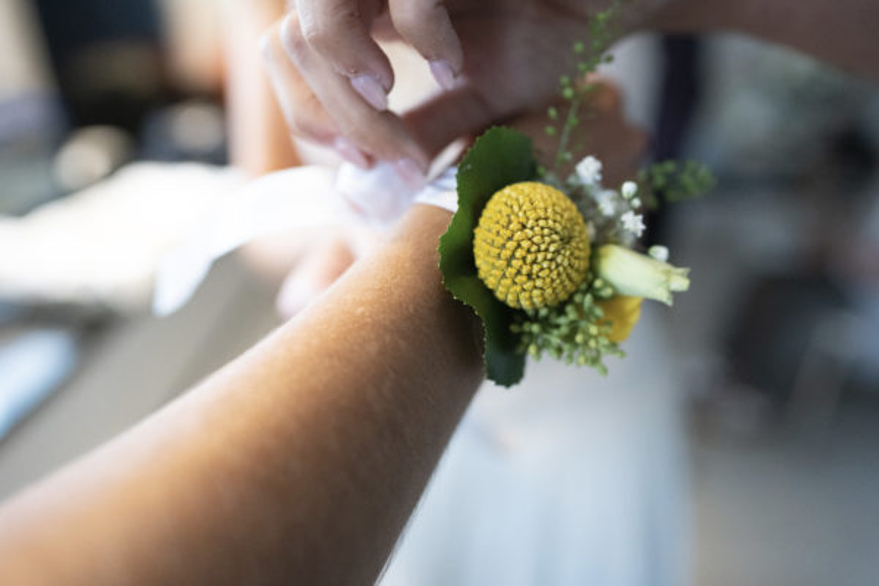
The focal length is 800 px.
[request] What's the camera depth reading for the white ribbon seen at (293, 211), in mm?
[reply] 238mm
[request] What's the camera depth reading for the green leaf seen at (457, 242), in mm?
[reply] 182mm
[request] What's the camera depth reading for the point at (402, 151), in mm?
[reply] 224mm
